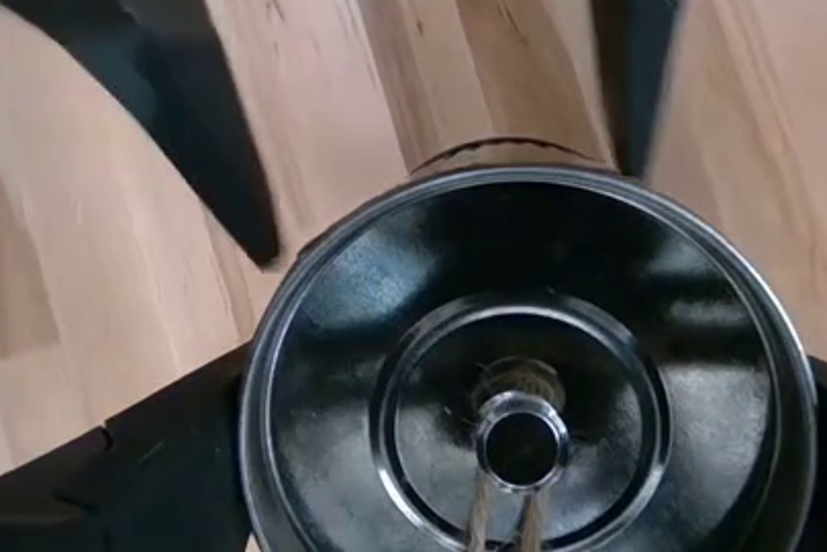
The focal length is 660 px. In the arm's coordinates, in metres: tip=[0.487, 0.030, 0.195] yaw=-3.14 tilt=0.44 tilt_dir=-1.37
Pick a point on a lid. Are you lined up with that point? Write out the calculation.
Lid: at (531, 268)
Spot straight below the gripper: (518, 363)
Gap right in the image: about 0.001 m
Gap up in the image: about 0.014 m
Image right, in the arm's axes = (cos(yaw), sin(yaw)) = (cos(-3.14), sin(-3.14)) = (-1.000, -0.002)
Image up, in the arm's axes = (-sin(yaw), cos(yaw)) = (0.002, -1.000)
Move = gap right * image right + gap up * image up = 0.001 * (-1.000, -0.002) + 0.014 * (0.002, -1.000) = (-0.001, -0.014) m
Target = tip + move = (0.487, 0.030) + (-0.001, -0.014) = (0.486, 0.016) m
Distance to move = sqrt((-0.001)^2 + (-0.014)^2) = 0.014 m
Lined up (within 0.02 m)? 0.014 < 0.02, so yes
